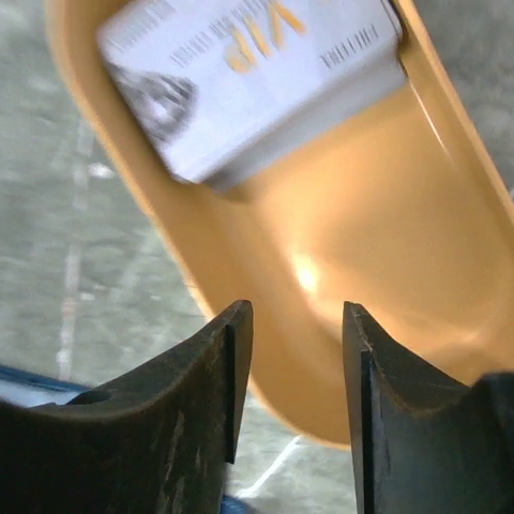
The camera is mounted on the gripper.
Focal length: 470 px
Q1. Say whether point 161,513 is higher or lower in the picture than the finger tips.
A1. Lower

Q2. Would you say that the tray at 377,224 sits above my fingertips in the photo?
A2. Yes

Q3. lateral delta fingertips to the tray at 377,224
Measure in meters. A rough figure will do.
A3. Right by 0.03 m

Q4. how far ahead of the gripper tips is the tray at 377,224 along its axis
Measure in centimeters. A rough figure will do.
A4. Around 4 cm

